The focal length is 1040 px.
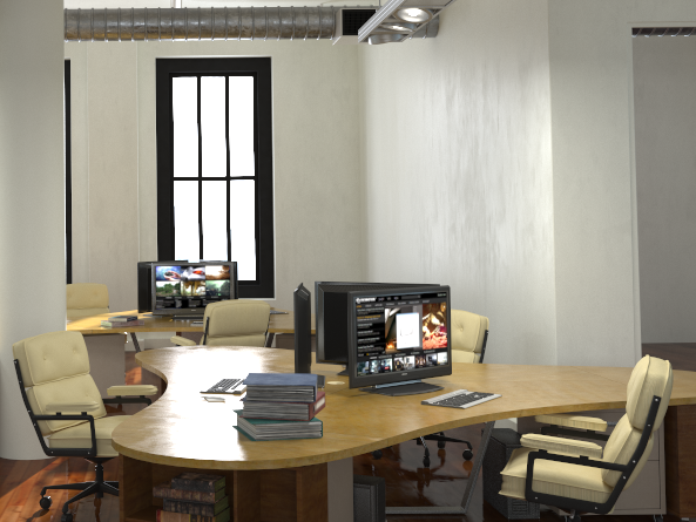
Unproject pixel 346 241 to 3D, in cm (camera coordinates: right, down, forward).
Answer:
(-3, -27, 1429)

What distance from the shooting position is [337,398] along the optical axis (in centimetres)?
556

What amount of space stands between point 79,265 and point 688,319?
8.26m

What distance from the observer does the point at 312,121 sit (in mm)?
14163

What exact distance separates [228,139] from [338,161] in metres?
1.54

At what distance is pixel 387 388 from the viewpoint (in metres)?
5.77

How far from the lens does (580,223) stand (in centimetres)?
755

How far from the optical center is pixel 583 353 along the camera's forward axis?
7.58 metres

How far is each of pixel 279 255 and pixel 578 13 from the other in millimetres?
7281

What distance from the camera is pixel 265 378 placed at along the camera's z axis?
15.3 feet

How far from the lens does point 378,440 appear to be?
177 inches

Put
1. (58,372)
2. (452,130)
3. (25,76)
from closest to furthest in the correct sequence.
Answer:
1. (58,372)
2. (25,76)
3. (452,130)

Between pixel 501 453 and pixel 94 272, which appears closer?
pixel 501 453

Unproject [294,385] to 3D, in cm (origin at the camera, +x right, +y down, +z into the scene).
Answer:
(-23, 53, 449)

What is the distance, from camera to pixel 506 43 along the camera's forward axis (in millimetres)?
8330

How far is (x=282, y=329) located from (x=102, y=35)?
331 cm

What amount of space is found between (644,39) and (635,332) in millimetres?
8331

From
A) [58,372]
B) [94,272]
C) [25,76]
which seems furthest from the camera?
[94,272]

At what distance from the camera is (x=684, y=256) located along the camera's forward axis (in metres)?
15.1

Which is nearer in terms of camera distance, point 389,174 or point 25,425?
point 25,425

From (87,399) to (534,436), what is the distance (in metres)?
2.64

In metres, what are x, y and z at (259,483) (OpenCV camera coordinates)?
(-0.38, 0.96, 4.55)

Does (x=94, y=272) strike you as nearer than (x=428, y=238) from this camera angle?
No
